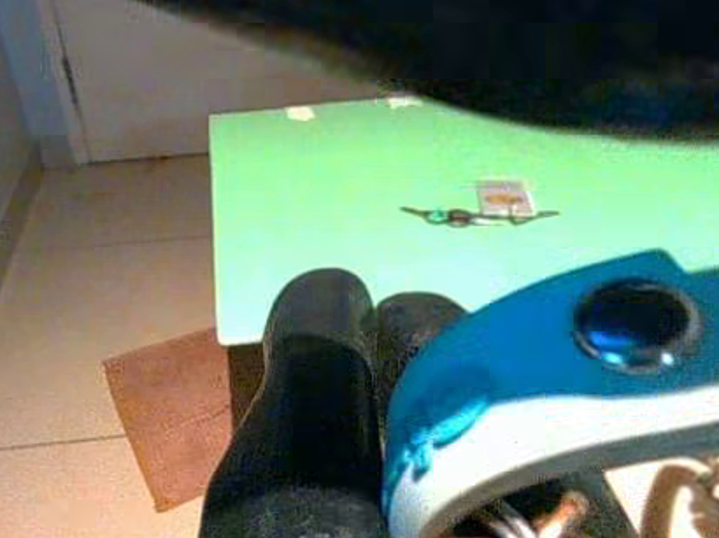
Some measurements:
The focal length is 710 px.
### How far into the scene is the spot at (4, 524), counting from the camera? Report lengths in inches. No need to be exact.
The spot at (4, 524) sits about 38 inches away.

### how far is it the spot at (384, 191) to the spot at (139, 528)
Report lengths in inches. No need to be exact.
~23 inches

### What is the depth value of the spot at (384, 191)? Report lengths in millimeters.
The depth is 736 millimeters.

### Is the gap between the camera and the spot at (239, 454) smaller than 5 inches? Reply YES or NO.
YES.

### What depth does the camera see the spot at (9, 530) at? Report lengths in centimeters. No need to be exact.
I'd estimate 96 centimeters.

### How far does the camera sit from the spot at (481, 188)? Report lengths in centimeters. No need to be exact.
I'd estimate 73 centimeters.

